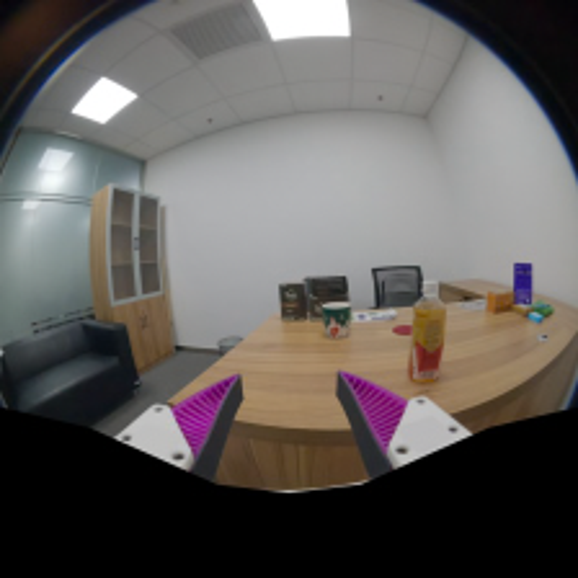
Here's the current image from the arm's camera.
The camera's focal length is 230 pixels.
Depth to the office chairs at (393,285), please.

Approx. 1.61 m.

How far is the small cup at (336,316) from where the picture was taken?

Approx. 0.64 m.

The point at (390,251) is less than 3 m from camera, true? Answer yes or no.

Yes.

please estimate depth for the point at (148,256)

Approx. 2.00 m.

